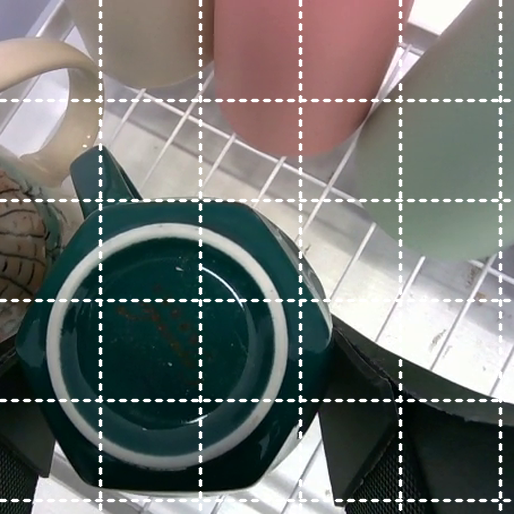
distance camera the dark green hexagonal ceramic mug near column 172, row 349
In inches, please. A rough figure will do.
The dark green hexagonal ceramic mug near column 172, row 349 sits about 4 inches away.
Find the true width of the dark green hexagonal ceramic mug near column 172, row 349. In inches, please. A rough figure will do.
Close to 3 inches.
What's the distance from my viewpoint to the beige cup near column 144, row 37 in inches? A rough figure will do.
Approximately 7 inches.
